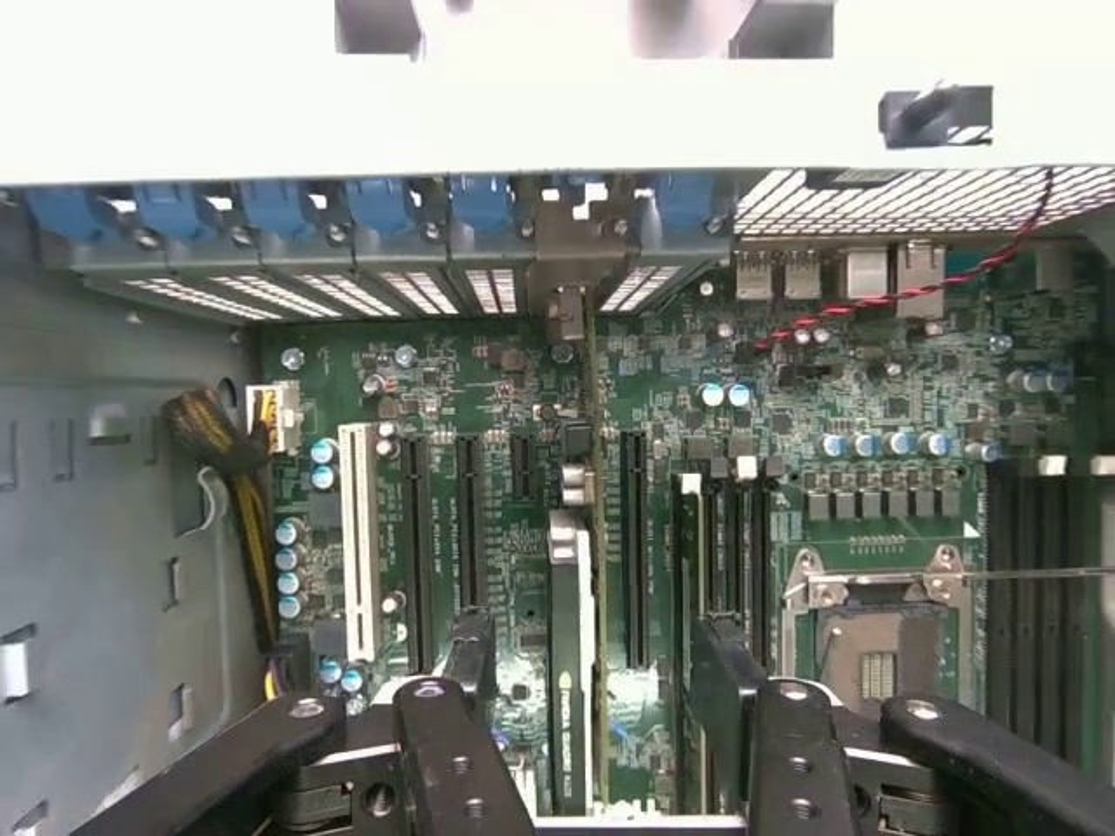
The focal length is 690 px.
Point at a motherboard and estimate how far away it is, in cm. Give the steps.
Location: (652, 474)
Endpoints: (280, 572), (988, 517)
Size in the image = sqrt((988 - 280)^2 + (572 - 517)^2) = 710 px
Actual size: about 27.3 cm
Depth = focal length * actual size / size in the image = 690 * 27.3 / 710 = 26.5 cm
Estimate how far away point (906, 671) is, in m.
0.27
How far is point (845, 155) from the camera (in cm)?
10.9
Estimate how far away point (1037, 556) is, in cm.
26.6
